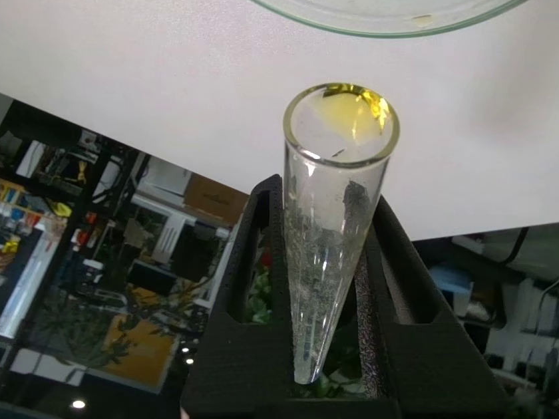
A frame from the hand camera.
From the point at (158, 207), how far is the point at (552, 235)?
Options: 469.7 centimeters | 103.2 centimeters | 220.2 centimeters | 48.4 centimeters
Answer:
220.2 centimeters
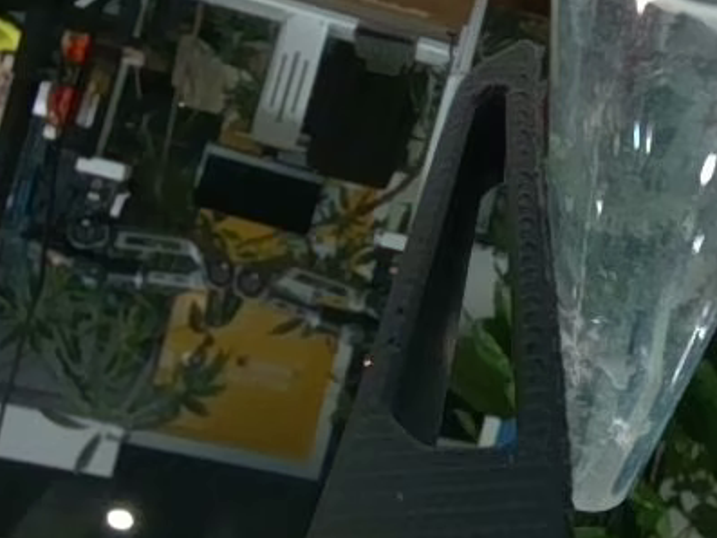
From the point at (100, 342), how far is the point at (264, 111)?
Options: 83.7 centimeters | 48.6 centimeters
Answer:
83.7 centimeters
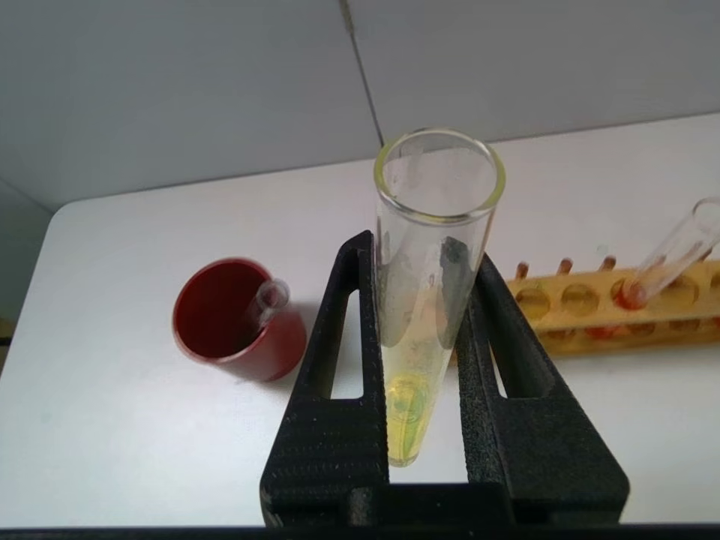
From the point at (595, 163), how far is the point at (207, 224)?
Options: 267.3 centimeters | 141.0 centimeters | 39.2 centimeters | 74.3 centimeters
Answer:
39.2 centimeters
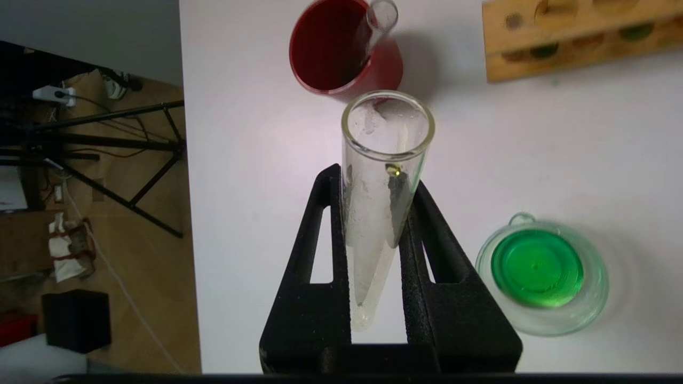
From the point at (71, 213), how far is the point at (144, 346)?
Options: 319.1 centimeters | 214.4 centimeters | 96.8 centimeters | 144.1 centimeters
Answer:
96.8 centimeters
